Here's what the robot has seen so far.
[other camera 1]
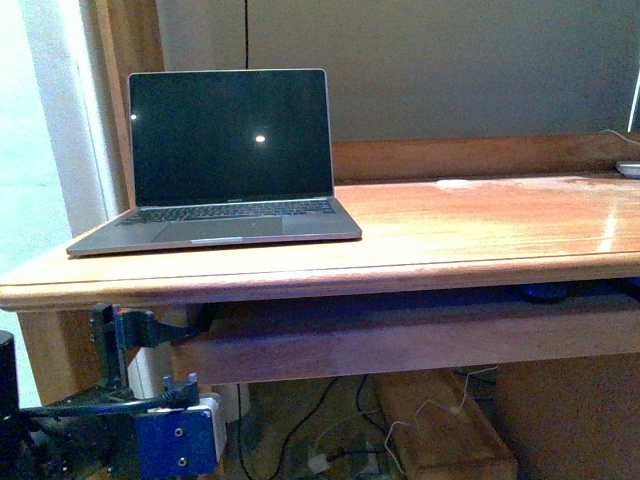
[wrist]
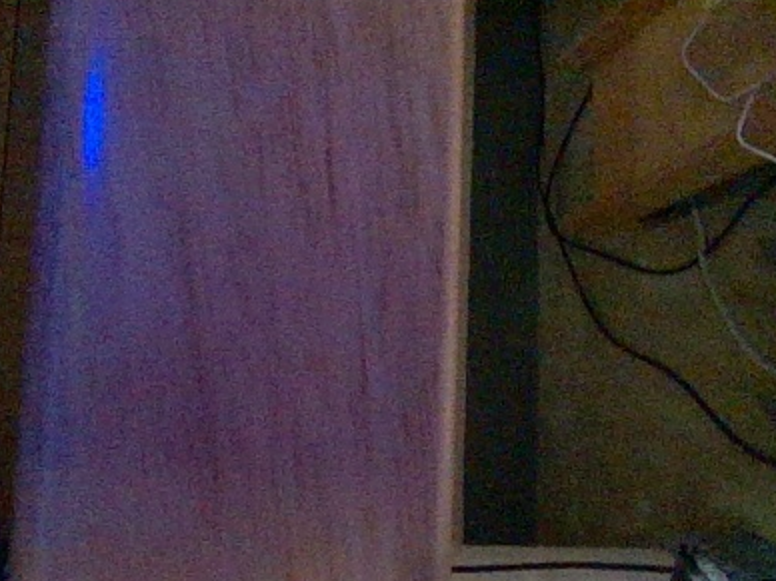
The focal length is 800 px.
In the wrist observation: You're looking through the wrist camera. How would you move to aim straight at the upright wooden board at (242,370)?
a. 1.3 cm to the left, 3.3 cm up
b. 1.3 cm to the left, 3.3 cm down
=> a.
